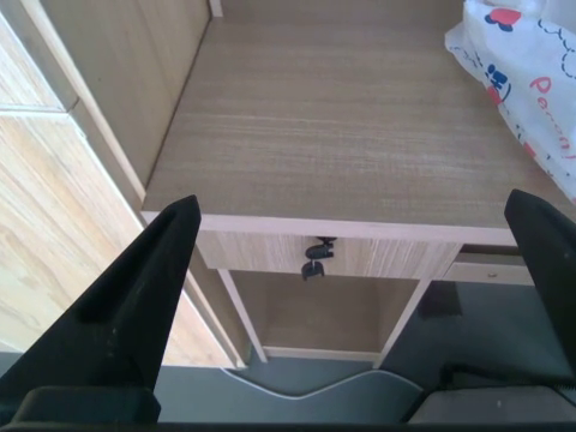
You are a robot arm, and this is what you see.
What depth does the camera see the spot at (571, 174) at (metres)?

The depth is 0.302 m.

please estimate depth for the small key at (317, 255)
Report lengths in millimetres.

Looks like 394 mm.

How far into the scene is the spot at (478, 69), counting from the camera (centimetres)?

Its depth is about 39.6 cm.

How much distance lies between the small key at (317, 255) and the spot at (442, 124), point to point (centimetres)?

Straight line: 19.8 cm.

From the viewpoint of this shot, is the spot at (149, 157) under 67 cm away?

yes

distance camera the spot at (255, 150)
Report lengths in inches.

The spot at (255, 150) sits about 15.8 in away.

